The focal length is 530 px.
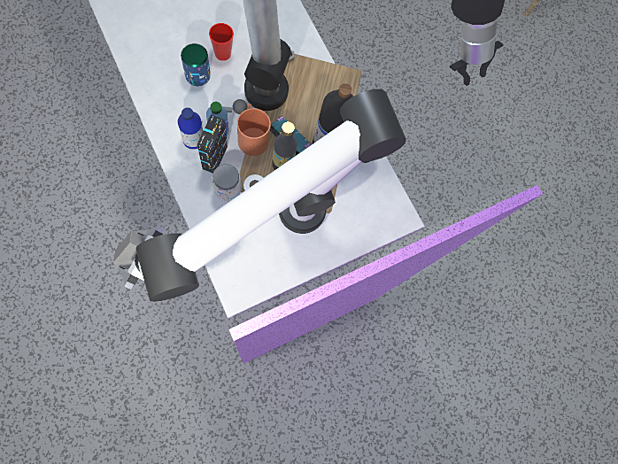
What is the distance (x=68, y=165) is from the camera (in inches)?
92.60

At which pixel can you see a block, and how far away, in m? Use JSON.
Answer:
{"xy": [127, 250], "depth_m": 1.260}

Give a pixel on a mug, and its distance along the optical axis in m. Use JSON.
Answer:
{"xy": [253, 127], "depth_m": 1.526}

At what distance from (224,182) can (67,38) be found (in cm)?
168.4

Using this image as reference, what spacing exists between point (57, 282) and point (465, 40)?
1867 millimetres

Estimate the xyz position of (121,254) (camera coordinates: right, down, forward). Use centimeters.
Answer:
(-44.7, 5.4, 126.3)

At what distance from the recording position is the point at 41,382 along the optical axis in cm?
210.7

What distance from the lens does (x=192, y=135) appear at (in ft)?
4.64

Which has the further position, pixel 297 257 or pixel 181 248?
pixel 297 257

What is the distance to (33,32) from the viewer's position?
8.216ft

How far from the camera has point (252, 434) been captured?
214.4cm

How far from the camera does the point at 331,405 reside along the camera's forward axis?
2206 mm

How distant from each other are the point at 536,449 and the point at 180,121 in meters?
1.96

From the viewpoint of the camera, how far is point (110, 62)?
250.6cm

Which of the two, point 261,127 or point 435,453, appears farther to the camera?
point 435,453

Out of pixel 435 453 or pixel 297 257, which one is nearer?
pixel 297 257

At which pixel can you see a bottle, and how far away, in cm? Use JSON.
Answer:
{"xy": [189, 127], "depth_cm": 138.1}

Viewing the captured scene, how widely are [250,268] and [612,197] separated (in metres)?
2.02

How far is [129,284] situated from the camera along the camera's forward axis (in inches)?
46.04

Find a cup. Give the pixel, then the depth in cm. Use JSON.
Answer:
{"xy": [221, 36], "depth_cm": 154.7}

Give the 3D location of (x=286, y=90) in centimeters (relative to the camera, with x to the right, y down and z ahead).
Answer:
(-6.6, -41.0, 153.5)
